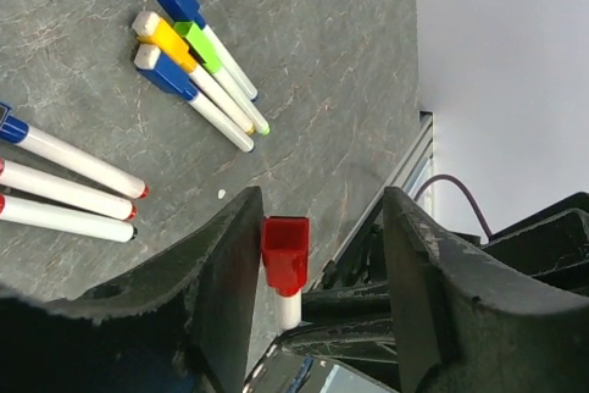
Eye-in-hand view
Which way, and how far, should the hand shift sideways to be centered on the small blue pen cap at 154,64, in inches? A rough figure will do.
Left 3 inches
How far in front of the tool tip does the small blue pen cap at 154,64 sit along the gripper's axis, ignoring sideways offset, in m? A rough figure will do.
0.09 metres
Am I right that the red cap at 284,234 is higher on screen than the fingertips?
No
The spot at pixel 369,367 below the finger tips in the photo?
Yes
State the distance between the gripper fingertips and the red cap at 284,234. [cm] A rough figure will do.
2 centimetres
